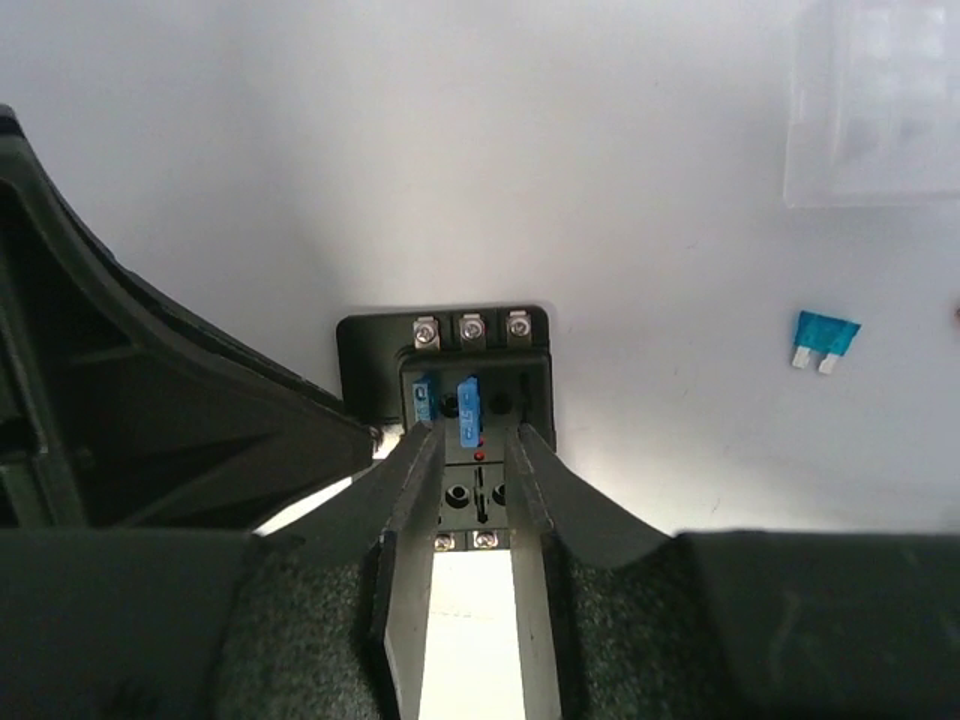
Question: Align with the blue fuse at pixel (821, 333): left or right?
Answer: Right, that's it.

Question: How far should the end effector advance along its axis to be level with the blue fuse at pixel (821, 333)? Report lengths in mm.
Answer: 53 millimetres or so.

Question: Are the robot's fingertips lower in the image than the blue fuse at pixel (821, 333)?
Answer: Yes.

